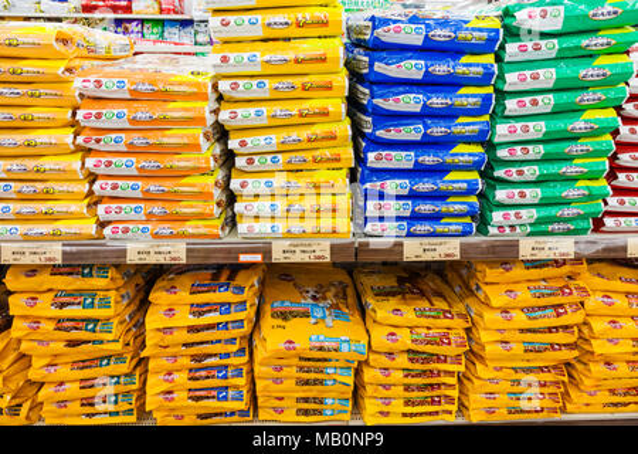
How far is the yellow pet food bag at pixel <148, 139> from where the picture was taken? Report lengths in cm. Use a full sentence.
The estimated depth of the yellow pet food bag at pixel <148, 139> from the camera is 106.1 cm.
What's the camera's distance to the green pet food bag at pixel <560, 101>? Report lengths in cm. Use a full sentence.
The picture puts the green pet food bag at pixel <560, 101> at a depth of 105.6 cm.
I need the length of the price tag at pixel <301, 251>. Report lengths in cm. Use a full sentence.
A ruler laid along the price tag at pixel <301, 251> would read about 11.9 cm.
